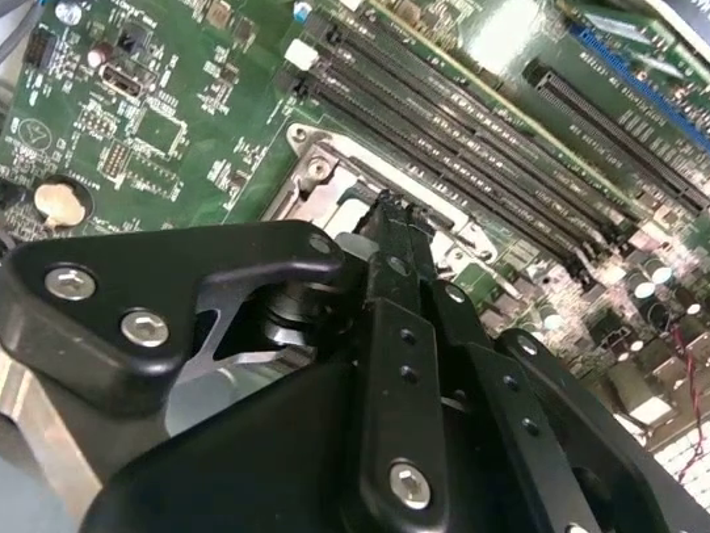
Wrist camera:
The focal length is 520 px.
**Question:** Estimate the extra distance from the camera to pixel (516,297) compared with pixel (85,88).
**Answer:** roughly 4.4 cm

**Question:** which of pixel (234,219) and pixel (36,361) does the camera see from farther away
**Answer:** pixel (234,219)

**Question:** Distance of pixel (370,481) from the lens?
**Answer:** roughly 6.1 cm

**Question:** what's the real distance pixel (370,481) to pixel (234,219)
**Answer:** roughly 17.2 cm

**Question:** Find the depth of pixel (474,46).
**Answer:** roughly 17.9 cm

